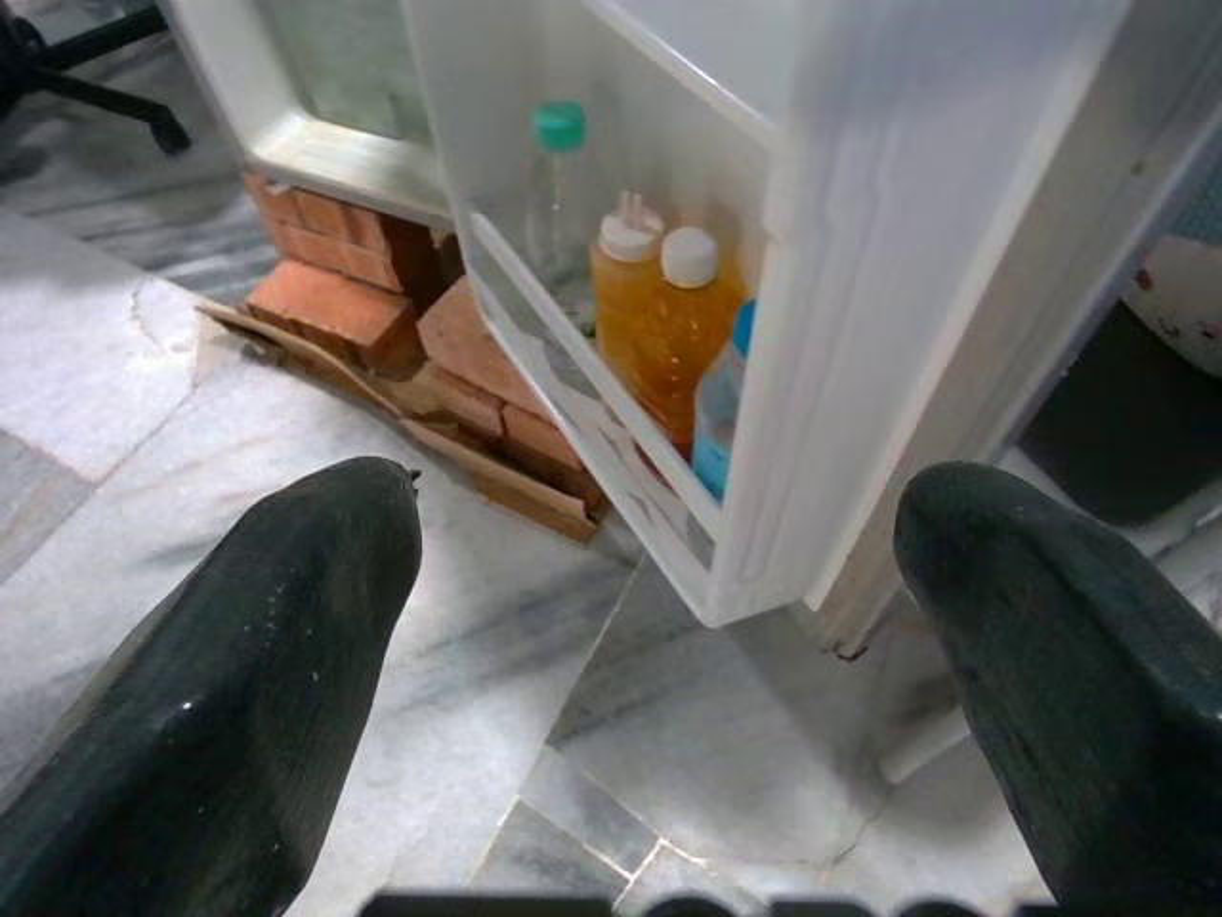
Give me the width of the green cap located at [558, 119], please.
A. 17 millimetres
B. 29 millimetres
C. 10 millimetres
B
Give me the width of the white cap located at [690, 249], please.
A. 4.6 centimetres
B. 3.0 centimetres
B
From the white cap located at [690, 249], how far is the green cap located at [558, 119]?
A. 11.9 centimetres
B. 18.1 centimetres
A
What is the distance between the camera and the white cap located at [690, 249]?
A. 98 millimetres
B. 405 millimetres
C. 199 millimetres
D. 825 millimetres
B
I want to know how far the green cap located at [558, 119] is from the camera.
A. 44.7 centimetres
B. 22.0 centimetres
A
